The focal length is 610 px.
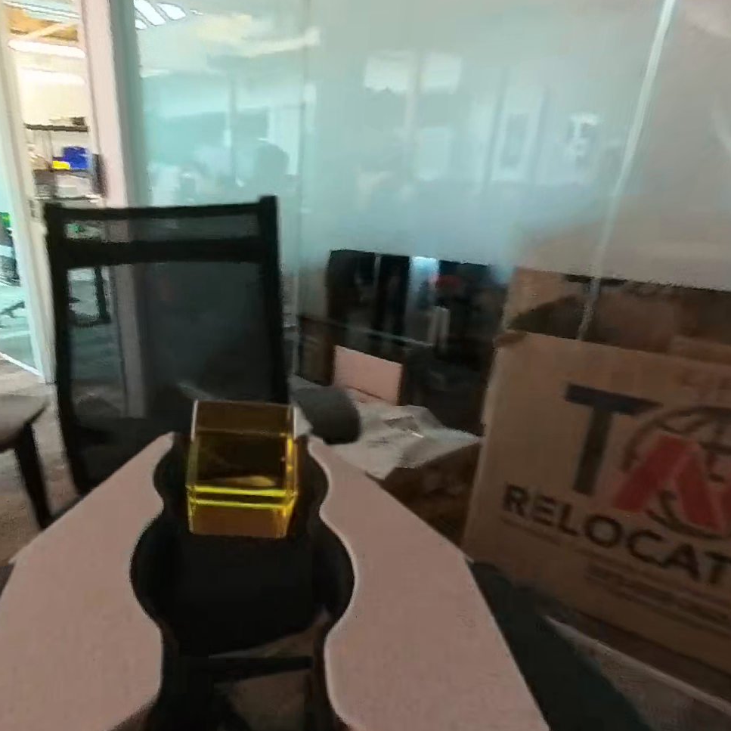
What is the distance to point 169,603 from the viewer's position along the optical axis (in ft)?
2.825

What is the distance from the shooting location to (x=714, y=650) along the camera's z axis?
63.84 inches

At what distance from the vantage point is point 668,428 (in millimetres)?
1609

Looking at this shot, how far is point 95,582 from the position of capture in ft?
0.262

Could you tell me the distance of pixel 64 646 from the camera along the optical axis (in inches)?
2.66

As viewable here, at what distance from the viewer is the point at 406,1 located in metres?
1.777

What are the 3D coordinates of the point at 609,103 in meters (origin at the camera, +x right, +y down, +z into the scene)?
(0.470, -0.499, 1.532)

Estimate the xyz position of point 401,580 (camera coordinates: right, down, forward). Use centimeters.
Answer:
(0.5, 3.3, 9.0)

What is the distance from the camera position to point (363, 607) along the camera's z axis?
0.083 m

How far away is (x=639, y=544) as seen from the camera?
168.9 centimetres

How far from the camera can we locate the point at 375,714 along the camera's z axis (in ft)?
0.215
